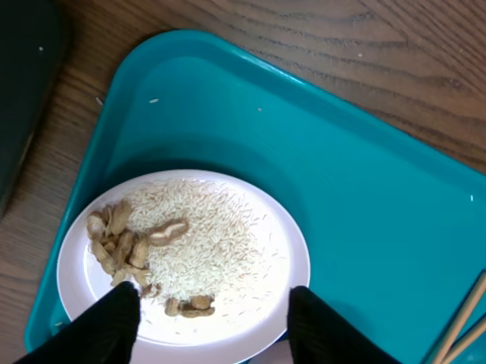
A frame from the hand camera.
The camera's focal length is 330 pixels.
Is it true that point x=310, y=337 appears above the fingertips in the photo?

No.

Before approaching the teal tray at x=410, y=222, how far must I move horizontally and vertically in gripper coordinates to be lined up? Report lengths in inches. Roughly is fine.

Right by 6in, down by 3in.

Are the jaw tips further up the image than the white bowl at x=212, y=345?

Yes.

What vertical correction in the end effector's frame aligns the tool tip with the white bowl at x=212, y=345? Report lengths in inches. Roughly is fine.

Down by 7in.

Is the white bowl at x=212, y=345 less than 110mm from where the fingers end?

No.

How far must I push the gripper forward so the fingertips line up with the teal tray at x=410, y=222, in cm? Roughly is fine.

15cm.

